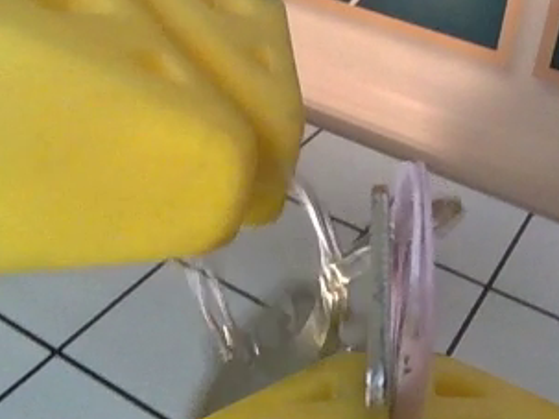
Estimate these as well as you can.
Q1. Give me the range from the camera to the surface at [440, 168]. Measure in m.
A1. It's roughly 0.623 metres from the lens.

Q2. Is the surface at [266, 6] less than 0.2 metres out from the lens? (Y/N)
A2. Y.

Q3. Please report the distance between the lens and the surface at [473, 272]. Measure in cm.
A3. Maybe 52.0 centimetres.

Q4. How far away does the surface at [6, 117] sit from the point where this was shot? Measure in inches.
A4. Around 2.8 inches.

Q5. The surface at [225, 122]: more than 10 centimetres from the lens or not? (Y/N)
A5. N.

